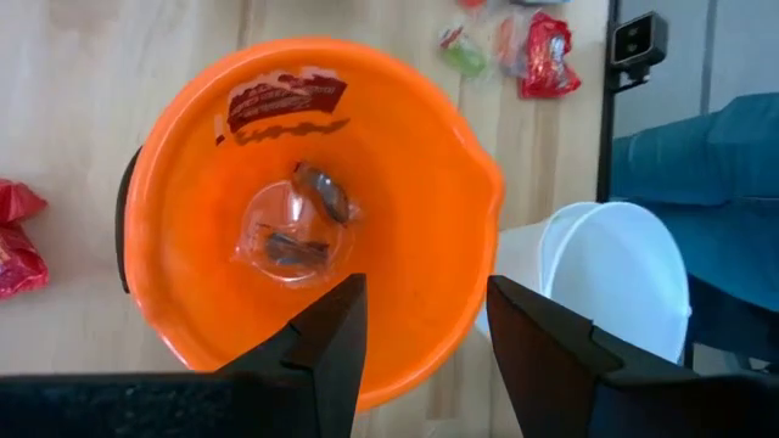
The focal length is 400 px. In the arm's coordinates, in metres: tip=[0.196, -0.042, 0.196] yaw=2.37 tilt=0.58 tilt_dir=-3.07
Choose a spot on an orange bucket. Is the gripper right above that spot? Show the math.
Orange bucket: pixel (414, 183)
Going straight down, the gripper lands at: (300, 267)
Error right in the picture ≈ 0.057 m
Error up in the picture ≈ 0.054 m
Picture right, in the arm's axes = (cos(yaw), sin(yaw)) = (cos(2.37), sin(2.37)) = (-0.717, 0.697)
Picture up, in the arm's axes = (-sin(yaw), cos(yaw)) = (-0.697, -0.717)
Move = error right × picture right + error up × picture up = 0.057 × (-0.717, 0.697) + 0.054 × (-0.697, -0.717) = (-0.079, 0.001) m
Target = tip + move = (0.196, -0.042) + (-0.079, 0.001) = (0.117, -0.041) m
Distance to move = √((-0.079)² + 0.001²) = 0.079 m
Lined up (within 0.02 m)? 0.079 ≥ 0.02, so no
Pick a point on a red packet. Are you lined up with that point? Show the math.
Red packet: pixel (549, 59)
Going straight down, the gripper lands at: (300, 267)
Error right in the picture ≈ 0.238 m
Error up in the picture ≈ 0.202 m
Picture right, in the arm's axes = (cos(yaw), sin(yaw)) = (cos(2.37), sin(2.37)) = (-0.717, 0.697)
Picture up, in the arm's axes = (-sin(yaw), cos(yaw)) = (-0.697, -0.717)
Move = error right × picture right + error up × picture up = 0.238 × (-0.717, 0.697) + 0.202 × (-0.697, -0.717) = (-0.311, 0.021) m
Target = tip + move = (0.196, -0.042) + (-0.311, 0.021) = (-0.115, -0.021) m
Distance to move = √((-0.311)² + 0.021²) = 0.312 m
Lined up (within 0.02 m)? 0.312 ≥ 0.02, so no
